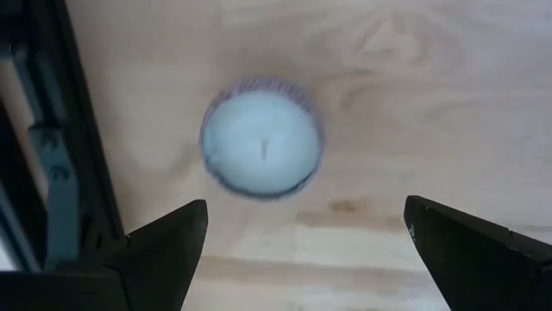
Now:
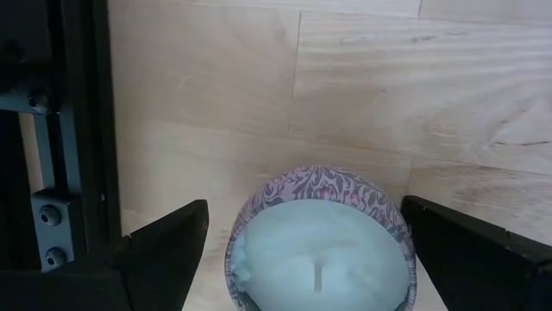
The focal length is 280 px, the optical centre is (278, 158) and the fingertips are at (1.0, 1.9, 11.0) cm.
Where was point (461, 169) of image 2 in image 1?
[347, 74]
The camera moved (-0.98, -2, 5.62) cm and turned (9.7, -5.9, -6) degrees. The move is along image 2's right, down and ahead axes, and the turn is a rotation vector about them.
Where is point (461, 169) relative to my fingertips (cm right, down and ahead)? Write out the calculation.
In image 1: (347, 74)
Lens distortion: small
Without the rotation = (347, 74) rotated by (-9.7, 5.9, 6) degrees = (382, 131)
Disparity in x = 382 − 461 = -79 px
Pixels from centre = 382 − 278 = 104 px
Depth = (focal length × move right − pixels from centre × move ahead) ÷ disparity = (280 × (-0.98) − 104 × 5.62) ÷ (-79) = (-274.4 − 584.48) ÷ (-79) = -858.88 ÷ (-79) = 10.9 cm
Right of the camera = (x − centre x) × depth ÷ focal length = (461 − 278) × 10.9 ÷ 280 = 7.1 cm
Down from the camera = (y − centre y) × depth ÷ focal length = (169 − 158) × 10.9 ÷ 280 = 0.4 cm
From the fingertips = (right, down, depth) − fingertips = (7.1, 0.4, 10.9) − (1.0, 1.9, 11.0) = (6.1, -1.5, -0.1) cm
Would the fingertips close on that exact spot? no
